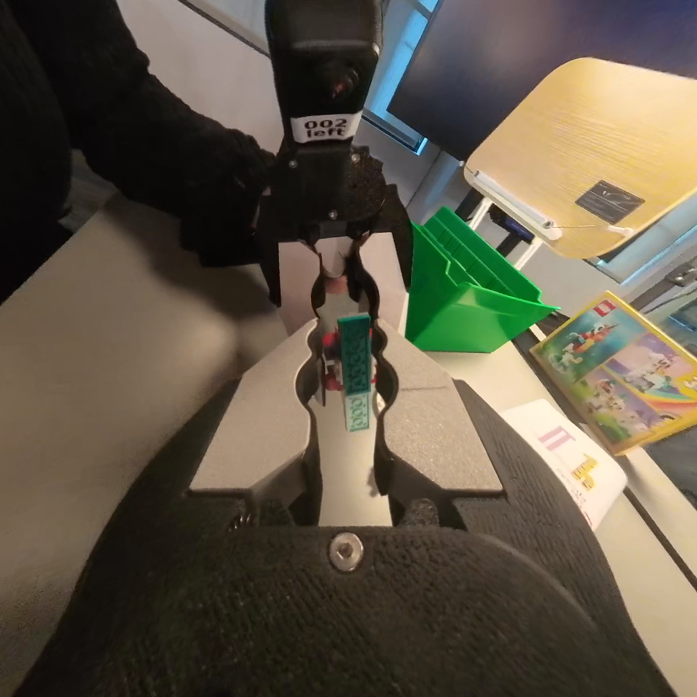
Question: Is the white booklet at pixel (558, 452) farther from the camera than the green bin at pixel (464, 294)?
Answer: Yes.

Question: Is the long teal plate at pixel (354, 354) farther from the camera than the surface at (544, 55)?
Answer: No.

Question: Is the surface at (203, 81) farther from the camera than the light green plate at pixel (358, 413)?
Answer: Yes.

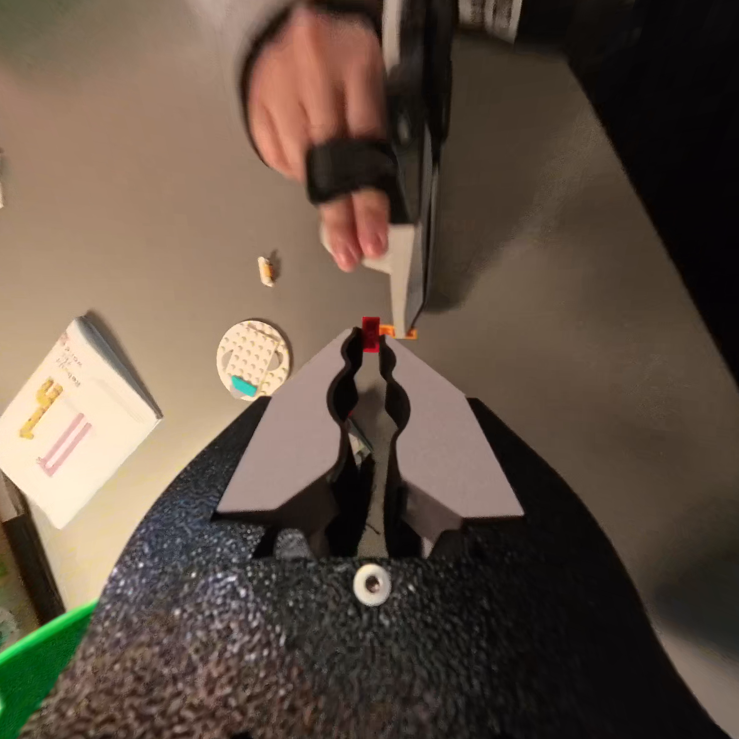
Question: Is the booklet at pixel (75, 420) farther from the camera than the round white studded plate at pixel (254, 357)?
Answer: Yes.

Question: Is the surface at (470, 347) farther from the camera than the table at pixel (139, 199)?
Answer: No.

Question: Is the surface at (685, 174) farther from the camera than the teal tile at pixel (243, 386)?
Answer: No.

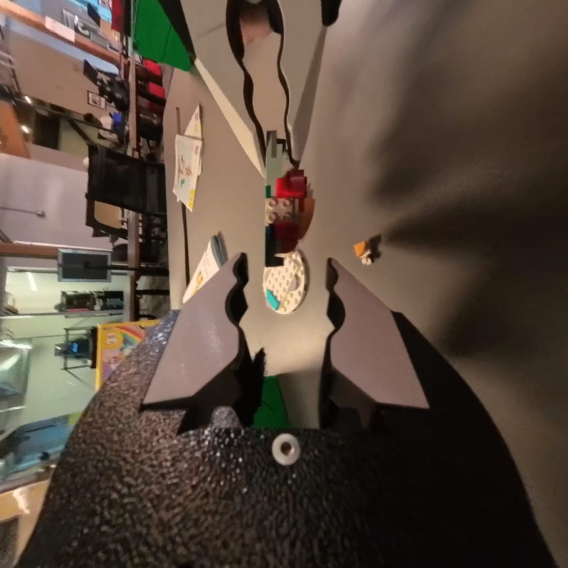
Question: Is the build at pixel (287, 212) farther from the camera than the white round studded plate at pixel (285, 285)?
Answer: No.

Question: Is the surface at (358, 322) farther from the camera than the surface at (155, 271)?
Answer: No.

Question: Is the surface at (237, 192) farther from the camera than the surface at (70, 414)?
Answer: No.

